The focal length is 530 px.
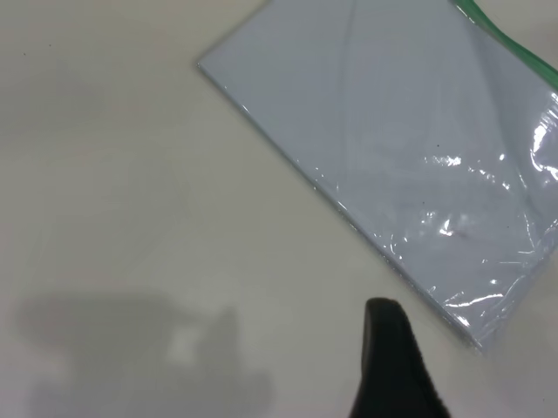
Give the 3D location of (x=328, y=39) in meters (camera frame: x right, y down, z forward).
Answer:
(0.036, -0.147, 0.447)

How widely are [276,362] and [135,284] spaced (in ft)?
0.38

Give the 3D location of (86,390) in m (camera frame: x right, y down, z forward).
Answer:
(-0.130, 0.116, 0.355)

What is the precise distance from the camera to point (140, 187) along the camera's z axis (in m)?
0.39

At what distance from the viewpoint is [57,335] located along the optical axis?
35.7cm

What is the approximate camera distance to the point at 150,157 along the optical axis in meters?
0.40

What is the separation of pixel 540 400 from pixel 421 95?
0.27 meters

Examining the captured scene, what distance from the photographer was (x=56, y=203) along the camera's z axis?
1.228ft

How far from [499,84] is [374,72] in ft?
0.38

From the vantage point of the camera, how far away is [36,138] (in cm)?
38.0

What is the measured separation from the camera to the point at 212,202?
0.40 metres

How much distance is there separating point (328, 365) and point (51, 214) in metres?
0.22

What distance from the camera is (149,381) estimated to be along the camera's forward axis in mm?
365

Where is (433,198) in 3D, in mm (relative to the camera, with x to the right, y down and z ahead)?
(121, -14, 434)

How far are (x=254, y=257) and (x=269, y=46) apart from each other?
173 mm

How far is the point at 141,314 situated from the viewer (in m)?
0.37

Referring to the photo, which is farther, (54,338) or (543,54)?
(543,54)

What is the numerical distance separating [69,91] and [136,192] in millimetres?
88

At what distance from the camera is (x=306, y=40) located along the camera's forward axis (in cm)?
44.3
